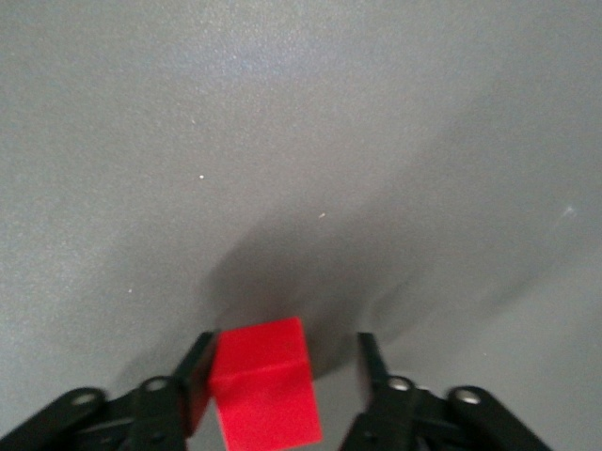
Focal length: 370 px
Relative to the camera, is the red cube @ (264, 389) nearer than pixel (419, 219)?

yes

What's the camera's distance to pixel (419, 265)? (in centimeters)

about 16.0cm

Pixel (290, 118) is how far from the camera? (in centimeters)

about 14.3cm

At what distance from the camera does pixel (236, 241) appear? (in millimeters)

about 149mm

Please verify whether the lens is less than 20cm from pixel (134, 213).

yes

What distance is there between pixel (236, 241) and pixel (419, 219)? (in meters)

about 0.078m

